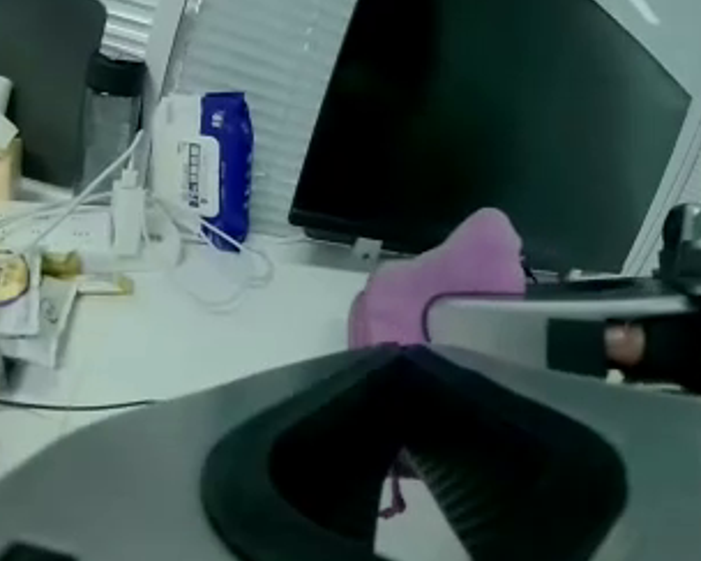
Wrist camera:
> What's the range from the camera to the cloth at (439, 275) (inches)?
6.3
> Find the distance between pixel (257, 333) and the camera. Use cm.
36.2
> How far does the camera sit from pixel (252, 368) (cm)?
32.7
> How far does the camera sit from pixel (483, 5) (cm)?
25.4
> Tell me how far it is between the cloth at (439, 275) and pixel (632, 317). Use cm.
8.4
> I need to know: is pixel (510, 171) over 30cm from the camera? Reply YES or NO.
YES.
